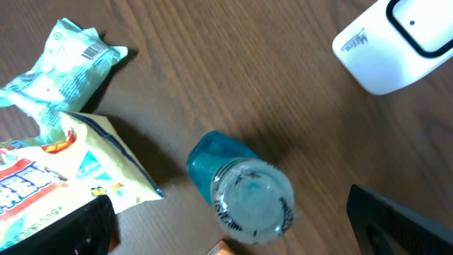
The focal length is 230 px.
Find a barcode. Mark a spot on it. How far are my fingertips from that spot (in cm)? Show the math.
Where the fingertips would meet: pixel (223, 211), depth ~ 9.5 cm
Barcode: pixel (96, 48), depth ~ 24.4 cm
Forward = object depth - fingertip depth = 24.4 - 9.5 = 14.9 cm
Right of the fingertips ~ -13.6 cm
Down from the fingertips ~ -11.8 cm
Total distance = sqrt(forward**2 + right**2 + down**2) = sqrt(14.9**2 + (-13.6)**2 + (-11.8)**2) = 23.4 cm
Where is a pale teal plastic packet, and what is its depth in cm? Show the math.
Location: (54, 88)
Edge pixels: (30, 115), (94, 29)
Size in pixels = sqrt((94 - 30)**2 + (115 - 29)**2) = 107 px
Actual size ~ 11.3 cm
Depth = focal length * actual size / size in pixels = 230 * 11.3 / 107 = 24.3 cm
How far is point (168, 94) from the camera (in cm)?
26.6
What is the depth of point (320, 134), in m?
0.28
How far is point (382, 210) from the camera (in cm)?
7.2
